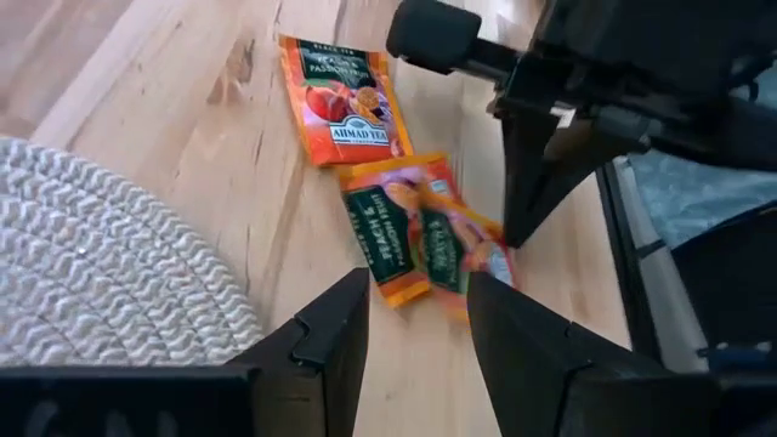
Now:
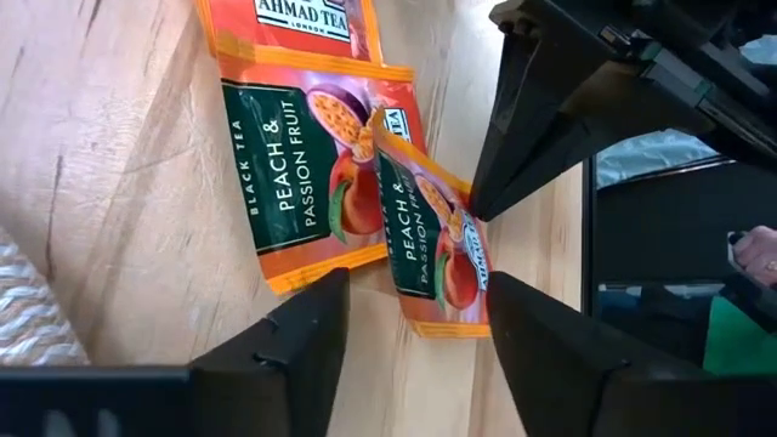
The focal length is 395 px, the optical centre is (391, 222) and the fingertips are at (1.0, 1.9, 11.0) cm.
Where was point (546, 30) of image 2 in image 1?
[517, 113]
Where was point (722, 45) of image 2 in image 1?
[645, 94]
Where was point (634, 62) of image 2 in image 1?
[588, 118]
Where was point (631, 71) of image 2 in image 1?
[587, 124]
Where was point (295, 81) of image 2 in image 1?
[376, 181]
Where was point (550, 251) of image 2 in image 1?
[580, 277]
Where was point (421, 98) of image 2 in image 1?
[453, 170]
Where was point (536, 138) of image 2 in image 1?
[536, 179]
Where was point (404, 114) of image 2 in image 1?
[445, 182]
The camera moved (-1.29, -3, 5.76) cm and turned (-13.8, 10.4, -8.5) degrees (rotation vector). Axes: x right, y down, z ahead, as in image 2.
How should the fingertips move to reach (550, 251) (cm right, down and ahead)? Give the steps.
Match in image 1: (580, 277)
Lens distortion: small
With the camera's turn undone = (580, 277) rotated by (13.8, -10.4, 8.5) degrees = (494, 201)
Parallax in x = 494 - 550 = -56 px
Pixels from centre = 494 - 391 = 103 px
Depth = (focal length * move right - pixels from centre * move ahead) / parallax = (395 * (-1.29) - 103 * 5.76) / (-56) = (-509.55 - 593.28) / (-56) = -1102.83 / (-56) = 19.7 cm
Right of the camera = (x - centre x) * depth / focal length = (550 - 391) * 19.7 / 395 = 7.9 cm
Down from the camera = (y - centre y) * depth / focal length = (251 - 222) * 19.7 / 395 = 1.4 cm
From the fingertips = (right, down, depth) - fingertips = (7.9, 1.4, 19.7) - (1.0, 1.9, 11.0) = (6.9, -0.5, 8.7) cm
Between the fingers? no
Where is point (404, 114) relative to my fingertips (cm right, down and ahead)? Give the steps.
Match in image 1: (445, 182)
Lens distortion: small
With the camera's turn undone = (445, 182) rotated by (13.8, -10.4, 8.5) degrees = (387, 86)
Parallax in y = 86 - 114 = -28 px
Pixels from centre = 86 - 222 = -136 px
Depth = (focal length * move down - pixels from centre * move ahead) / parallax = (395 * (-3) - (-136) * 5.76) / (-28) = (-1185 - (-783.36)) / (-28) = -401.64 / (-28) = 14.3 cm
Right of the camera = (x - centre x) * depth / focal length = (404 - 391) * 14.3 / 395 = 0.5 cm
Down from the camera = (y - centre y) * depth / focal length = (114 - 222) * 14.3 / 395 = -3.9 cm
From the fingertips = (right, down, depth) - fingertips = (0.5, -3.9, 14.3) - (1.0, 1.9, 11.0) = (-0.5, -5.8, 3.3) cm
Between the fingers? no
